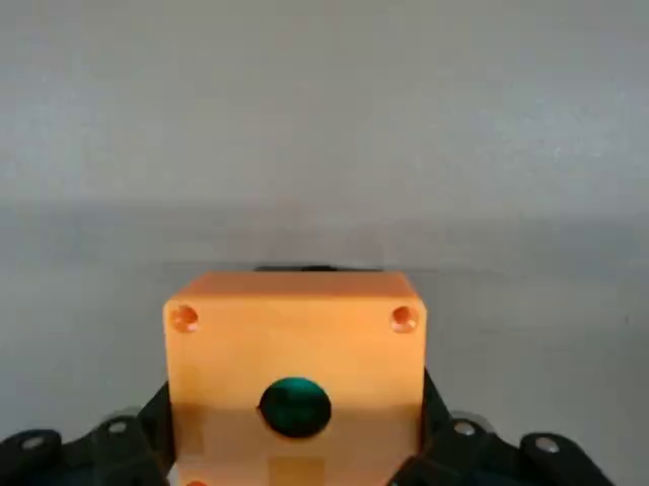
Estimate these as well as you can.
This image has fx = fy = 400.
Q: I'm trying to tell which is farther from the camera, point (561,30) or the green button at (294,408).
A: Point (561,30) sits farther back.
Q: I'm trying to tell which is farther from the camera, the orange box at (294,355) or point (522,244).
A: Point (522,244) sits farther back.
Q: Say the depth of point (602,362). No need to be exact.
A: Looks like 21 centimeters.
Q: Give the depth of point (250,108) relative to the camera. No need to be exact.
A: The depth is 19 centimeters.
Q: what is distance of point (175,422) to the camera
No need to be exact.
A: 12 centimeters or so.
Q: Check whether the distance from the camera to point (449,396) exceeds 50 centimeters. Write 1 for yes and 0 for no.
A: 0
